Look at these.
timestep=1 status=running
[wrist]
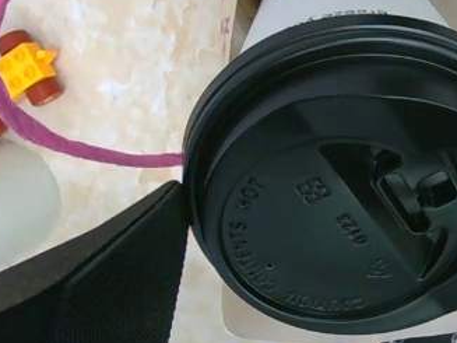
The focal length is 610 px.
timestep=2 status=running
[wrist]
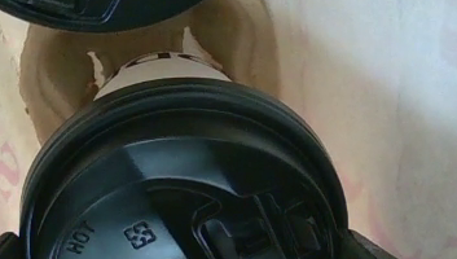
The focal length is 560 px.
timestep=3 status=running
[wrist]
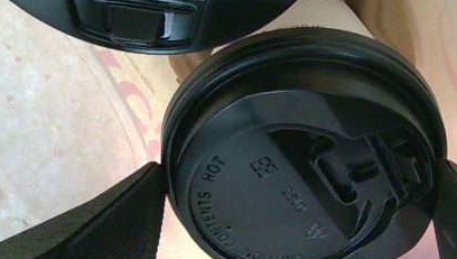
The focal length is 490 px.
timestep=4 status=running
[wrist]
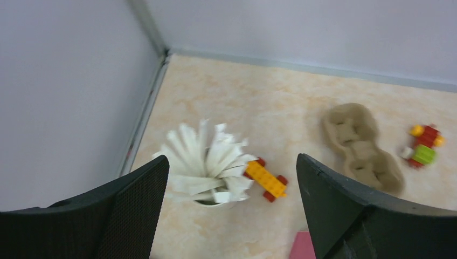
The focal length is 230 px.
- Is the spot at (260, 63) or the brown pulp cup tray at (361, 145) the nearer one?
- the brown pulp cup tray at (361, 145)
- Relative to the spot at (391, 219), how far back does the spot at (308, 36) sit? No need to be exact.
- about 0.51 meters
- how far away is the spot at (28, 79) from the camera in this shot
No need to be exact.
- about 0.36 meters
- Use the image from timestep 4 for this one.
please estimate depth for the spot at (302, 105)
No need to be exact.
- about 0.61 meters
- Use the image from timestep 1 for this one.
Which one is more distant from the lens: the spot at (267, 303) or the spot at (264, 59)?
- the spot at (267, 303)
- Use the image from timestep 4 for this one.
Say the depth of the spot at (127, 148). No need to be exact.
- about 0.63 meters
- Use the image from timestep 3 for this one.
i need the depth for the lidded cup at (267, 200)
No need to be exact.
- about 0.13 meters
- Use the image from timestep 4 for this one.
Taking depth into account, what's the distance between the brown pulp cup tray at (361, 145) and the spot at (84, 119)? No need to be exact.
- about 0.58 meters
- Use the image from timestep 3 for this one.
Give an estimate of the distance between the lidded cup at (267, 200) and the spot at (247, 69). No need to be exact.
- about 0.04 meters
